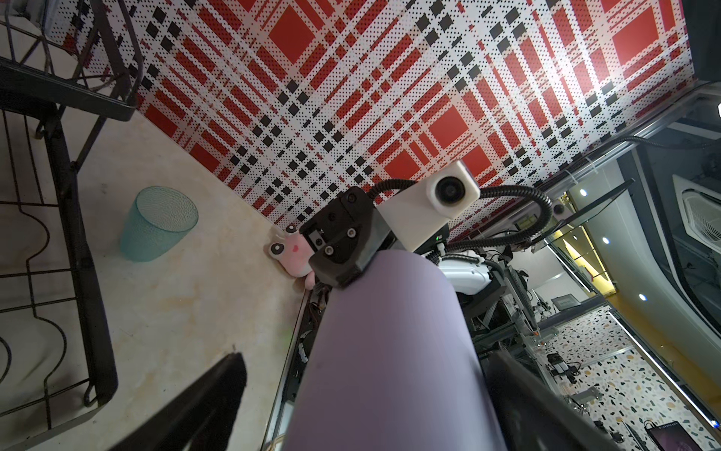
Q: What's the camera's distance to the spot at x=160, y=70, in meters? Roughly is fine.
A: 0.55
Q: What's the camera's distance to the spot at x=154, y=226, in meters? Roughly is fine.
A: 0.34
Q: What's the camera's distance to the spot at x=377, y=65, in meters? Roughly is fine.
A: 0.54
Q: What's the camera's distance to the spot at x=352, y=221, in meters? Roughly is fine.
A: 0.20
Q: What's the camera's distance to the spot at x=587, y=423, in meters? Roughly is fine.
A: 0.06
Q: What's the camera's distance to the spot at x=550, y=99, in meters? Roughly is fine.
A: 0.57
